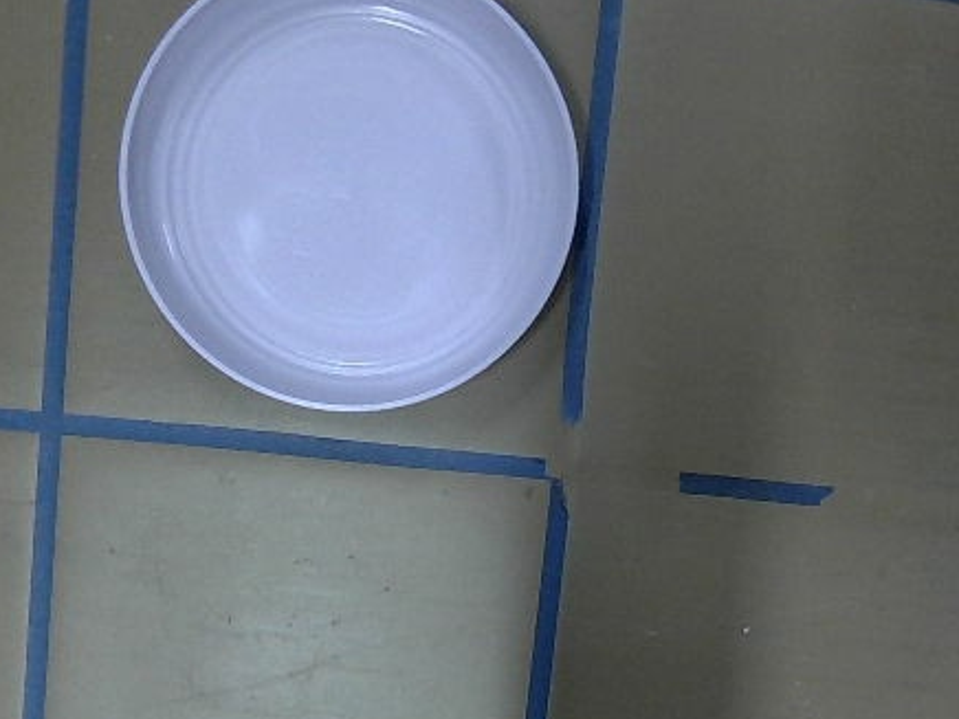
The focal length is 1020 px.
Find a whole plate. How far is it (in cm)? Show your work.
Position in the image: (350, 157)
Endpoints: (119, 178), (577, 178)
Span in the image = 577 - 119 = 458 px
True span ≈ 20.0 cm
Distance from the camera = focal length × true span / span in the image = 1020 × 20.0 / 458 = 44.5 cm
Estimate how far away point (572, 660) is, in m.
0.491
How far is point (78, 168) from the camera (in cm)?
46.4
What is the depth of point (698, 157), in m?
0.471
